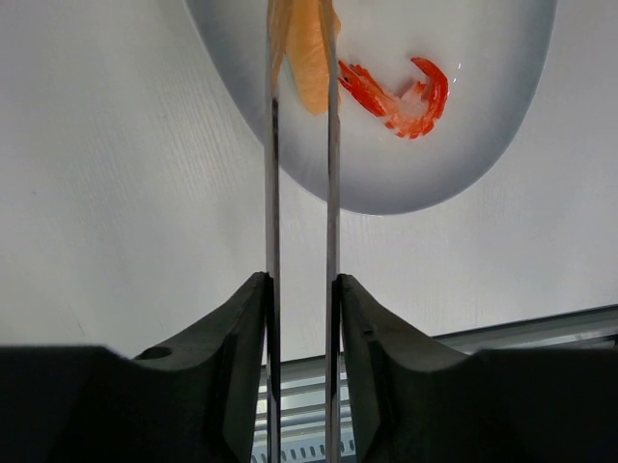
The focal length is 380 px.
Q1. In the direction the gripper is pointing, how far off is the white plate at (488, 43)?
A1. 15.4 centimeters

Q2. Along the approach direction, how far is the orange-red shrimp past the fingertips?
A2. 13.6 centimeters

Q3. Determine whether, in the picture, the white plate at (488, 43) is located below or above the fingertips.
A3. Above

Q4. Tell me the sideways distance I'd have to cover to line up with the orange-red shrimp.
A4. Right by 6.6 centimeters

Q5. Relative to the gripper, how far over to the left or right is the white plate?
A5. Right by 10.9 centimeters

